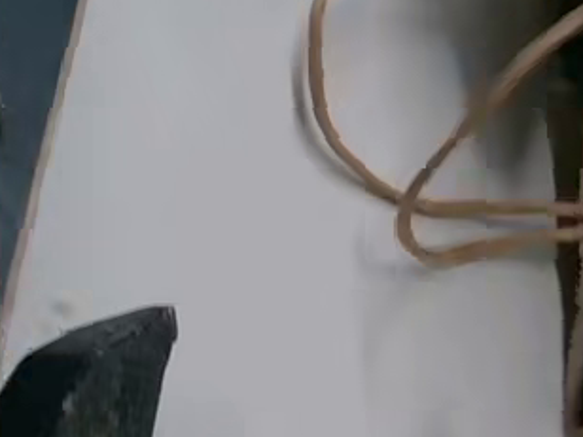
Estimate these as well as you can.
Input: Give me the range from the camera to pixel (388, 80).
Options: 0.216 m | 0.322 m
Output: 0.216 m
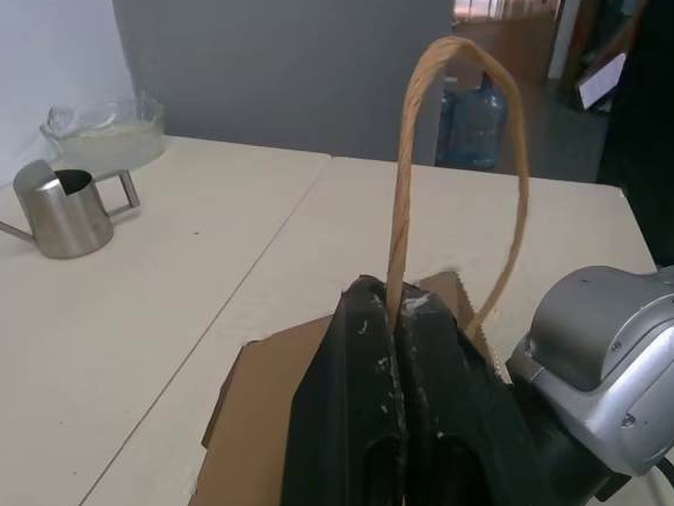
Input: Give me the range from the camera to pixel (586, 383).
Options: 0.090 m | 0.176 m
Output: 0.176 m
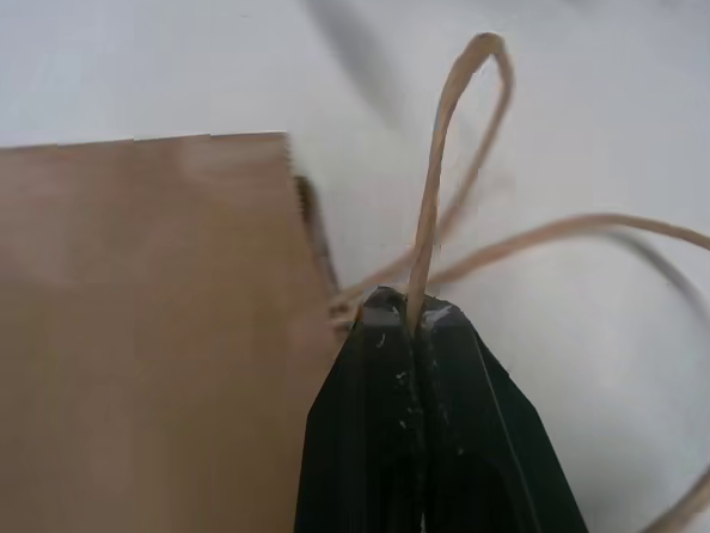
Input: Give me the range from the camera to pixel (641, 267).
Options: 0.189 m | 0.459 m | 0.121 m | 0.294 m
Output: 0.121 m
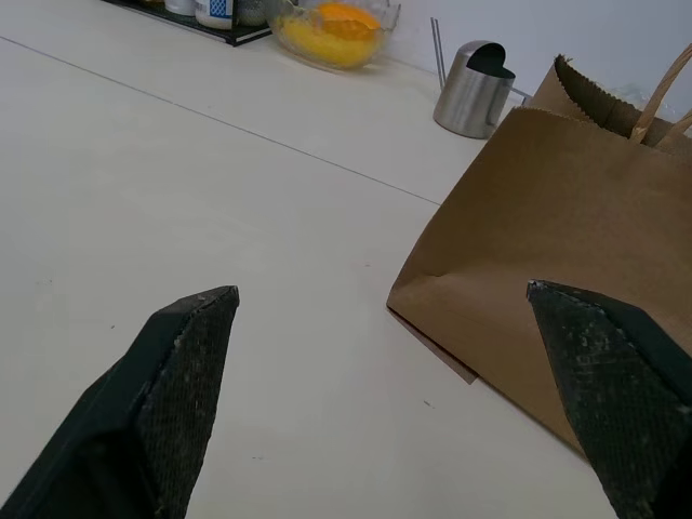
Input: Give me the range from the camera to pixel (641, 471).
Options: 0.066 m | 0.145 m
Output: 0.066 m
